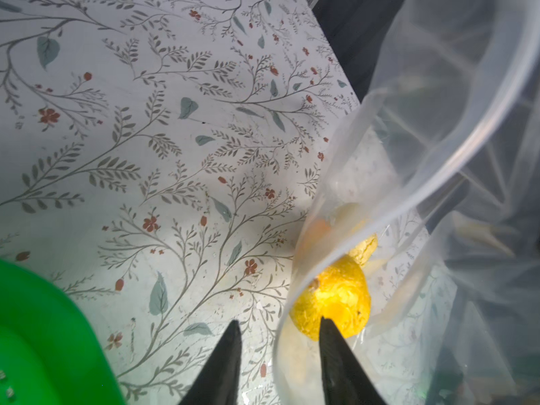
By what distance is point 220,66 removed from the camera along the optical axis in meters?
0.310

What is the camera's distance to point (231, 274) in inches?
9.35

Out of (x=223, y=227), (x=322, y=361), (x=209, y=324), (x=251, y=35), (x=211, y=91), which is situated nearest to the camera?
(x=322, y=361)

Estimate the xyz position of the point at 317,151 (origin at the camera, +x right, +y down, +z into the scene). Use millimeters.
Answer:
(79, -77, 368)

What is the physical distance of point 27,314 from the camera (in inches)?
3.71

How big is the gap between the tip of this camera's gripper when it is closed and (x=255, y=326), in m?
0.158

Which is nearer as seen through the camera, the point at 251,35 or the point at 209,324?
the point at 209,324

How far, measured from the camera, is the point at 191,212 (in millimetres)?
235

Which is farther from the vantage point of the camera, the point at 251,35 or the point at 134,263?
the point at 251,35

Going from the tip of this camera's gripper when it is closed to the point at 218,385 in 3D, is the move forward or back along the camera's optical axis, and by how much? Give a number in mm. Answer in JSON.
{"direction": "back", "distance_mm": 31}

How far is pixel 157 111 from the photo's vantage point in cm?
24.5

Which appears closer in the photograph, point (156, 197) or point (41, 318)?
point (41, 318)

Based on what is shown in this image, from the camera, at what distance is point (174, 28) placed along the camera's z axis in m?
0.288

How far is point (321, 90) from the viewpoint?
427 millimetres

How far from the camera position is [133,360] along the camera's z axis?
0.179 m

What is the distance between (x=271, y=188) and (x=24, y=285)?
0.232 meters

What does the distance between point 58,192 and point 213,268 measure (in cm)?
13.7

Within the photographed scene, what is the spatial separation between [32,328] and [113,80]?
0.218 m

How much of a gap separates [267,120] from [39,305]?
290 mm

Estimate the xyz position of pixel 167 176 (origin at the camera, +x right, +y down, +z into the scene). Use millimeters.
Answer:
(-102, -24, 232)

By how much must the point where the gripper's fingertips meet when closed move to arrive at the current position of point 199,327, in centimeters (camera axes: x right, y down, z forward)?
(-6.7, 5.5, 11.5)

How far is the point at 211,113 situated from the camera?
0.920 feet

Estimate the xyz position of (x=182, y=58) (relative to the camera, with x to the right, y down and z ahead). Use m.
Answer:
(-0.106, -0.164, 0.281)

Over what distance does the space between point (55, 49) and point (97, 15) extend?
0.201 feet

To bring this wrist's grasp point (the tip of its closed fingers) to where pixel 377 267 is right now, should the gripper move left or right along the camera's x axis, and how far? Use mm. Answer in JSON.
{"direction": "right", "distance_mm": 173}

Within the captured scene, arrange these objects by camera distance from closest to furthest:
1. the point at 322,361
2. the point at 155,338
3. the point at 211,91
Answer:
1. the point at 322,361
2. the point at 155,338
3. the point at 211,91

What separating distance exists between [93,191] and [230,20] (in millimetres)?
303
